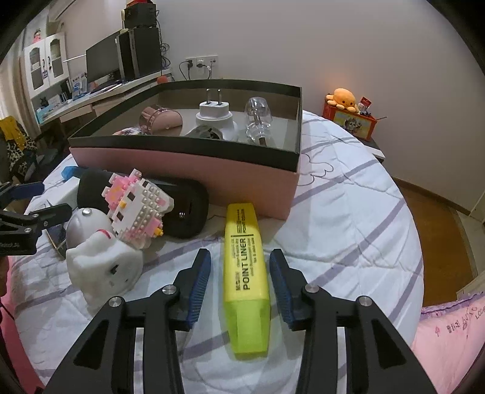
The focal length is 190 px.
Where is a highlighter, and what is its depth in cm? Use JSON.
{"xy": [246, 293], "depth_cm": 8.8}
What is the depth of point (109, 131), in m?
0.222
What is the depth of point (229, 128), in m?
0.170
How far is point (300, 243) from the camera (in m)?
0.126
